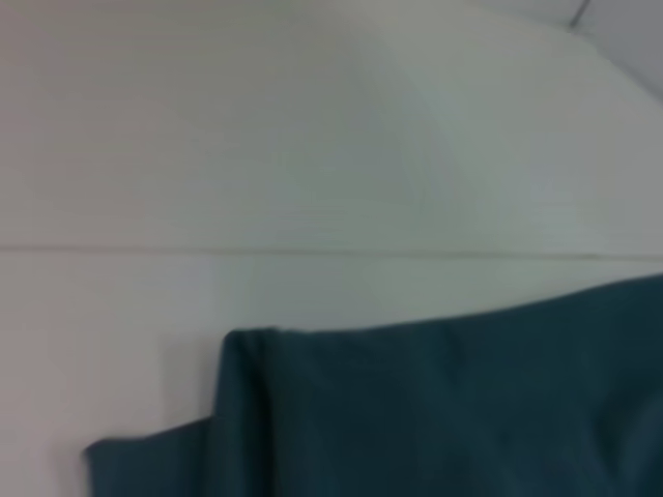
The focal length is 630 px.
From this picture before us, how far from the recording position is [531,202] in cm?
59.4

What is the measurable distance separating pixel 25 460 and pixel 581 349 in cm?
35.2

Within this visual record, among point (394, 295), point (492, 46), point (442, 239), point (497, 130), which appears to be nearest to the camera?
point (394, 295)

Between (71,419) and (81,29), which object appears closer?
(71,419)

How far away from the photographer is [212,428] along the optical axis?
0.297m

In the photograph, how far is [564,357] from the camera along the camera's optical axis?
1.407 ft

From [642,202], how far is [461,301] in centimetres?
35.4

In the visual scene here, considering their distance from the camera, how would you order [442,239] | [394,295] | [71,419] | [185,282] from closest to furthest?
[71,419]
[185,282]
[394,295]
[442,239]

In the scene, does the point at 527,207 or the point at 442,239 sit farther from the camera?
the point at 527,207

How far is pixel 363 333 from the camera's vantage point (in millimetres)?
375

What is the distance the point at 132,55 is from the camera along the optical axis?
0.536 m

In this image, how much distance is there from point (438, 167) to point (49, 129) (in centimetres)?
32.8

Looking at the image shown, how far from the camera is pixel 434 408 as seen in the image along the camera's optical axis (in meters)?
0.350

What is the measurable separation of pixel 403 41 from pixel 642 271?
0.412 metres

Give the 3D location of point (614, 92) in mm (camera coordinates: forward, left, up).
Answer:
(960, -436, 242)

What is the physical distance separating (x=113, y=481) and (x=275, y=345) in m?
0.107

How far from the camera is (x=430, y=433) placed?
335 mm

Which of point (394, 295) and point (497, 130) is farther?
point (497, 130)

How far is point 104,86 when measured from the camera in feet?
1.592

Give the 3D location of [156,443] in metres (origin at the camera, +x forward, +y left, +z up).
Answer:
(0.285, 0.075, -0.086)

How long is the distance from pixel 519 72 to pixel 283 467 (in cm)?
73.0

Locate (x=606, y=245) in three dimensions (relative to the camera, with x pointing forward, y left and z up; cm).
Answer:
(57.8, -25.5, 0.6)

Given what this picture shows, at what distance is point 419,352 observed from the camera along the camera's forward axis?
381 millimetres
